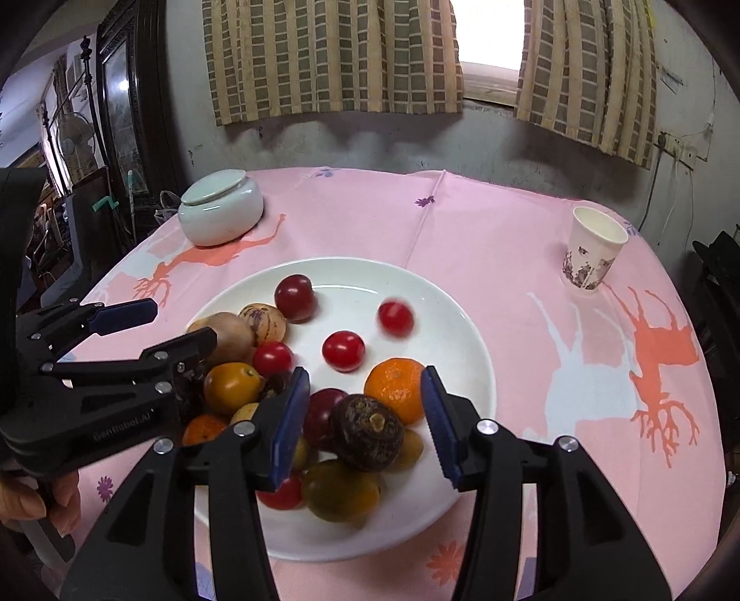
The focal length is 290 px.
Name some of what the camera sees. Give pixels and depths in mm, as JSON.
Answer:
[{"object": "red tomato", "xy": [396, 319], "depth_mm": 225}, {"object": "white plate", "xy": [467, 333], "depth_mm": 207}, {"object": "pale green lidded jar", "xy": [221, 213], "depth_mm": 341}, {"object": "paper cup", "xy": [592, 250], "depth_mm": 218}, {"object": "round brown fruit", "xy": [231, 331], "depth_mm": 186}, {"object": "dark brown fruit", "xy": [368, 432], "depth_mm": 130}]

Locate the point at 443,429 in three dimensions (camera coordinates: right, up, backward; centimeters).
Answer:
(2.4, -4.0, -8.0)

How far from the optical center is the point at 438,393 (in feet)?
0.312

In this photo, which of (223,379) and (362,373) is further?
(362,373)

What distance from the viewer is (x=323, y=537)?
0.391 feet

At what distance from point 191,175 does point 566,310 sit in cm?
161.3

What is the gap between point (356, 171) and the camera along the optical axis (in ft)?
1.671

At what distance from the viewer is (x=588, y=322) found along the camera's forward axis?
22.6 cm

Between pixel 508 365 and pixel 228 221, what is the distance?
378mm

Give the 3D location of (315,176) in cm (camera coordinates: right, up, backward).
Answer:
(-9.7, 23.9, -50.2)

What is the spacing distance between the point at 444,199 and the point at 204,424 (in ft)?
1.322

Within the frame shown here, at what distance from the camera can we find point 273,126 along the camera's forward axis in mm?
912

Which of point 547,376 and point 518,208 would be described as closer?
point 547,376

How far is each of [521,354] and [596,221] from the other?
184 millimetres

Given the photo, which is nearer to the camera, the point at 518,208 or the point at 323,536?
the point at 323,536

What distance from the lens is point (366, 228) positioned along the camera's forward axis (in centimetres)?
35.6

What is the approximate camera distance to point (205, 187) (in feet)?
1.114

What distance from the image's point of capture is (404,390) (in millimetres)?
162
